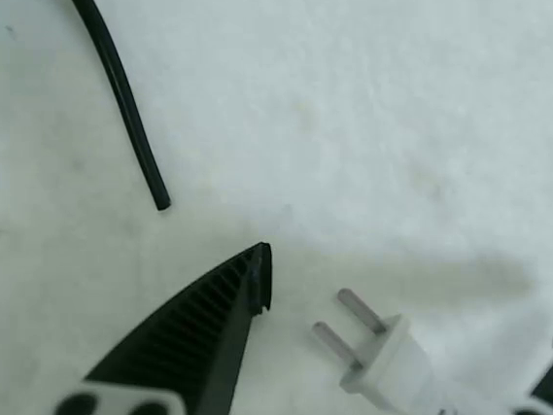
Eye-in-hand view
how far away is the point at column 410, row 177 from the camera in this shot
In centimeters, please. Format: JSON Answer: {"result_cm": 11.9}
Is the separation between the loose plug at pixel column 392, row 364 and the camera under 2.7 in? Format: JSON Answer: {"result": false}
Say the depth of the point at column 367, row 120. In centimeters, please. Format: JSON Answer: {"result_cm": 11.8}
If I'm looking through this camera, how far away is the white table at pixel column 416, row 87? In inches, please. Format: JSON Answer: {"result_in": 4.5}
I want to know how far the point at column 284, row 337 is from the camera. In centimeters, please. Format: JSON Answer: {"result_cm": 13.4}
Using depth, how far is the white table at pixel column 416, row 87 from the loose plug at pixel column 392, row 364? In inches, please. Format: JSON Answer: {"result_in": 2.8}
